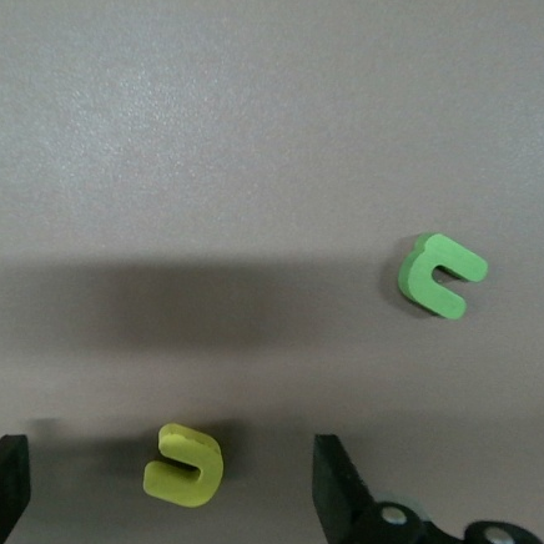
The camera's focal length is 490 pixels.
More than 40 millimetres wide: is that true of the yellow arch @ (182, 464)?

No.

